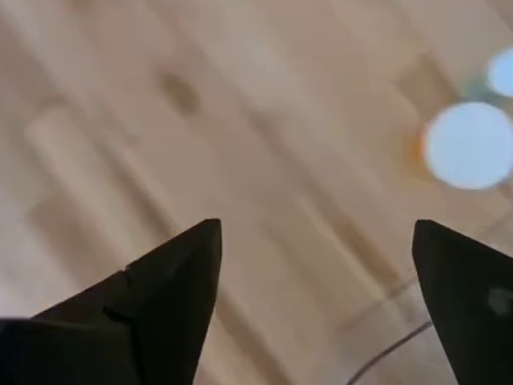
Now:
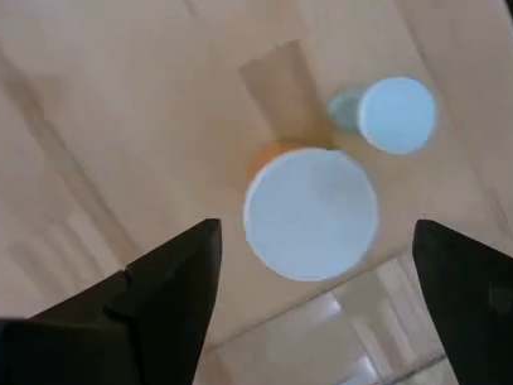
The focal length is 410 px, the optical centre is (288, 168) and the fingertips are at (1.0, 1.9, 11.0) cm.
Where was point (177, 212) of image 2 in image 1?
[366, 184]
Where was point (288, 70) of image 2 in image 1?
[425, 72]
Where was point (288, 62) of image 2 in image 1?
[424, 68]
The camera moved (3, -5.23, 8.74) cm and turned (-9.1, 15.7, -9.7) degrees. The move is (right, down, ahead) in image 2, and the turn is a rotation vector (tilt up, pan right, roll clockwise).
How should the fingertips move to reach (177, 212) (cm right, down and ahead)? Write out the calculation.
In image 1: (366, 184)
Lens distortion: small
With the camera's turn undone = (366, 184) rotated by (9.1, -15.7, 9.7) degrees = (255, 122)
Disparity in y = 122 - 212 = -90 px
Pixels from centre = 122 - 168 = -46 px
Depth = (focal length * move down - pixels from centre * move ahead) / disparity = (410 * (-5.23) - (-46) * 8.74) / (-90) = (-2144.3 - (-402.04)) / (-90) = -1742.26 / (-90) = 19.4 cm
Right of the camera = (x - centre x) * depth / focal length = (177 - 288) * 19.4 / 410 = -5.3 cm
Down from the camera = (y - centre y) * depth / focal length = (212 - 168) * 19.4 / 410 = 2.1 cm
Offset = (right, down, depth) - fingertips = (-5.3, 2.1, 19.4) - (1.0, 1.9, 11.0) = (-6.3, 0.2, 8.4) cm
Between the fingers? no
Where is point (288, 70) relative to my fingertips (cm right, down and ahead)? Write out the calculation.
In image 1: (425, 72)
Lens distortion: small
With the camera's turn undone = (425, 72) rotated by (9.1, -15.7, 9.7) degrees = (331, 23)
Disparity in y = 23 - 70 = -47 px
Pixels from centre = 23 - 168 = -145 px
Depth = (focal length * move down - pixels from centre * move ahead) / disparity = (410 * (-5.23) - (-145) * 8.74) / (-47) = (-2144.3 - (-1267.3)) / (-47) = -877 / (-47) = 18.7 cm
Right of the camera = (x - centre x) * depth / focal length = (288 - 288) * 18.7 / 410 = 0.0 cm
Down from the camera = (y - centre y) * depth / focal length = (70 - 168) * 18.7 / 410 = -4.5 cm
Offset = (right, down, depth) - fingertips = (0.0, -4.5, 18.7) - (1.0, 1.9, 11.0) = (-1.0, -6.4, 7.7) cm
Between the fingers? no
